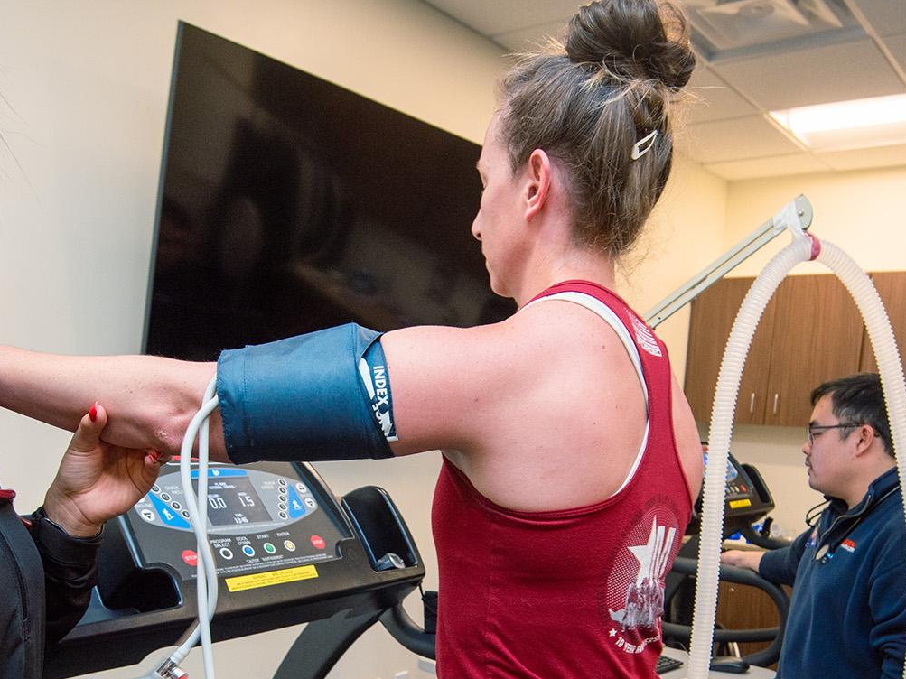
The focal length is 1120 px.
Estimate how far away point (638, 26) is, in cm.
98.8
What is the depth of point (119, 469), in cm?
103.3
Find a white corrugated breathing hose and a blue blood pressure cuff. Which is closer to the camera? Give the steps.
White corrugated breathing hose: pixel (716, 531), depth ~ 128.7 cm
Blue blood pressure cuff: pixel (306, 398), depth ~ 82.9 cm
Comparison: 82.9 < 128.7
Closer: blue blood pressure cuff
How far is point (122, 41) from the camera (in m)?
2.042
